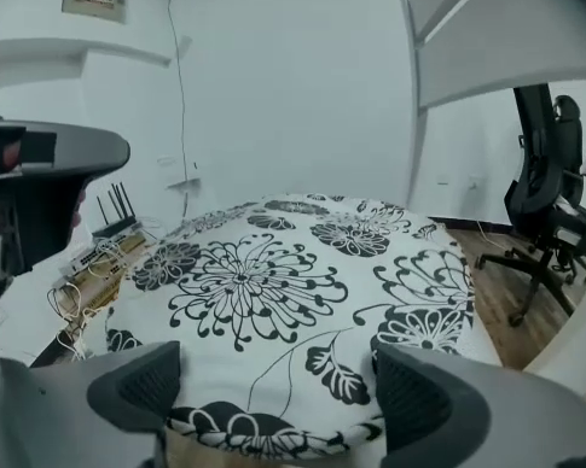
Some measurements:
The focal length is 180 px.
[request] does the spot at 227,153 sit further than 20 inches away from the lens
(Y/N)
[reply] Y
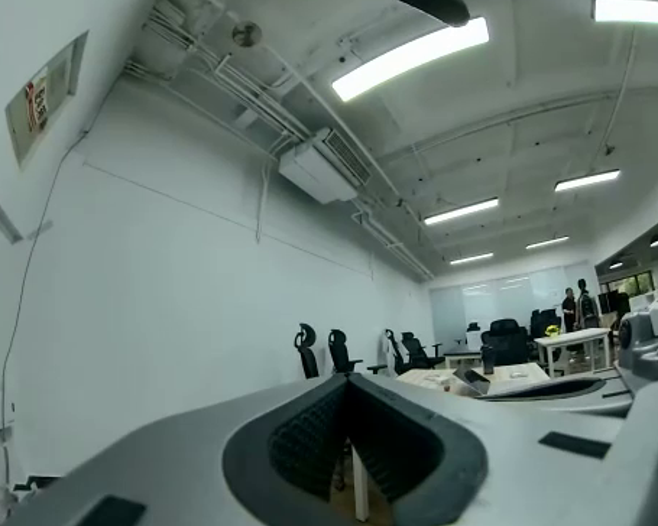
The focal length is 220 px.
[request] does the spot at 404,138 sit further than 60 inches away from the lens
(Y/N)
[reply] Y
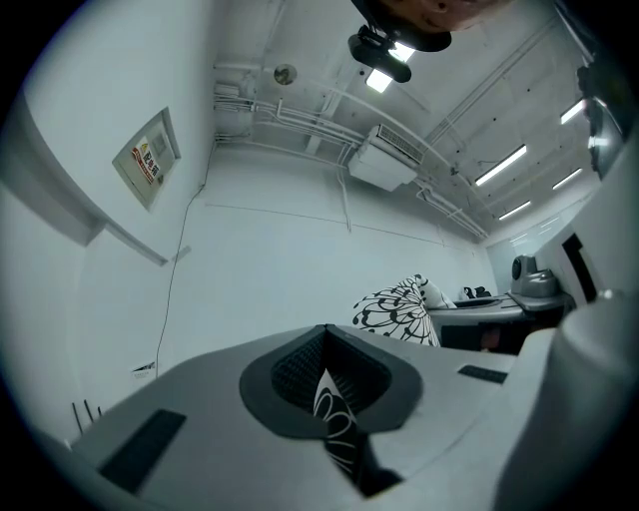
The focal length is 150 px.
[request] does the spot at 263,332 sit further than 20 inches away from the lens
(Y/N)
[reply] Y
